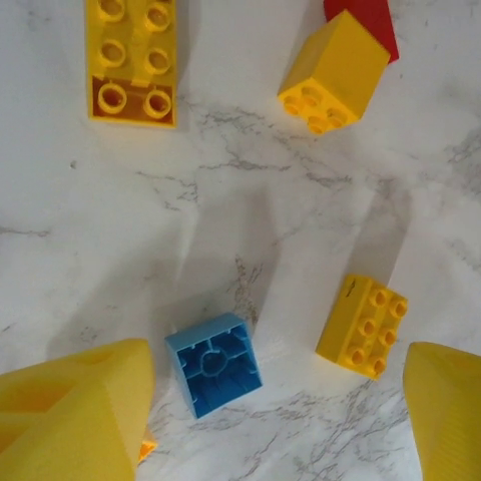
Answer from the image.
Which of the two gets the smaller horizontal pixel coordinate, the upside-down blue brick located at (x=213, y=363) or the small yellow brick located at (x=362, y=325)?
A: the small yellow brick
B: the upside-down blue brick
B
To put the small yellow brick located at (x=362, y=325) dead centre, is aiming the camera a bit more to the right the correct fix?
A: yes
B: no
A
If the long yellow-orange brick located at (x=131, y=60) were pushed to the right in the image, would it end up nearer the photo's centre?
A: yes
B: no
A
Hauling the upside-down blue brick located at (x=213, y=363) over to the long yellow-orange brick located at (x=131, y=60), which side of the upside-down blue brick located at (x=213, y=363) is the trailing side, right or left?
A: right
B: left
A
